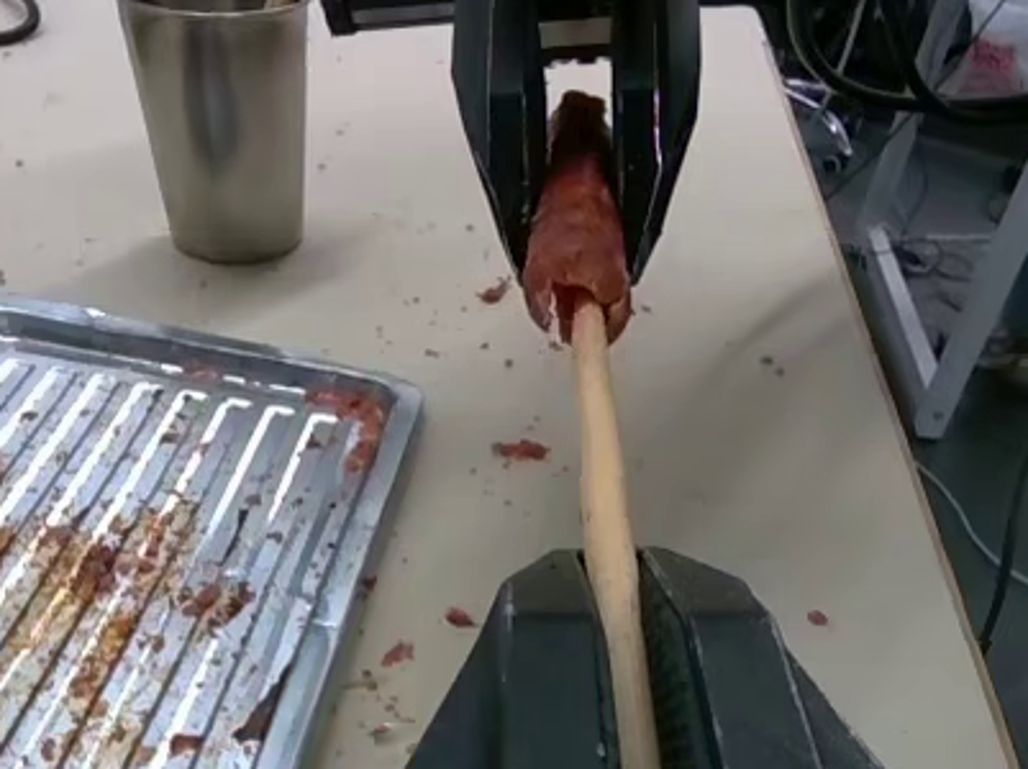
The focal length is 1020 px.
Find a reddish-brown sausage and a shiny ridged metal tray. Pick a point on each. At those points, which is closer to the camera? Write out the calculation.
Reddish-brown sausage: at (575, 247), depth ≈ 15.3 cm
Shiny ridged metal tray: at (165, 498), depth ≈ 25.9 cm
Depths: 15.3 < 25.9
Answer: reddish-brown sausage
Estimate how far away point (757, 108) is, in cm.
53.1
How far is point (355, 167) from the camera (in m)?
0.43
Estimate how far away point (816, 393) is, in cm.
33.1
